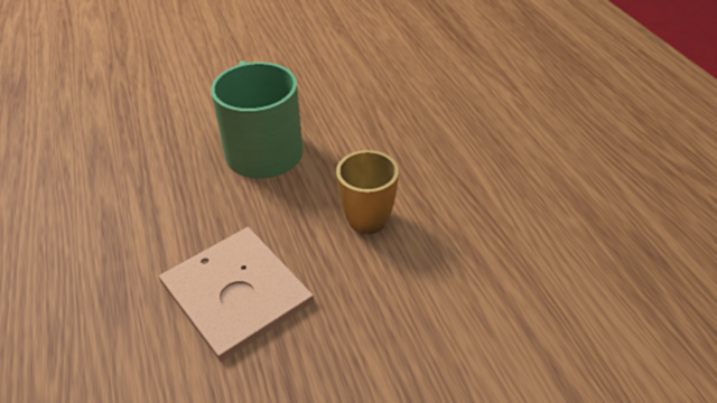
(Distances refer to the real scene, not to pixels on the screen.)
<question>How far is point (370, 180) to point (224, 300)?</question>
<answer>around 0.157 metres</answer>
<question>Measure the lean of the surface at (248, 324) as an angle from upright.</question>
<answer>around 90°</answer>
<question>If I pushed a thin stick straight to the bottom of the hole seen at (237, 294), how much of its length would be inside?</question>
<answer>around 0.003 metres</answer>
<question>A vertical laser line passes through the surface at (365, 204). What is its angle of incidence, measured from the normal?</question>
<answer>around 87°</answer>
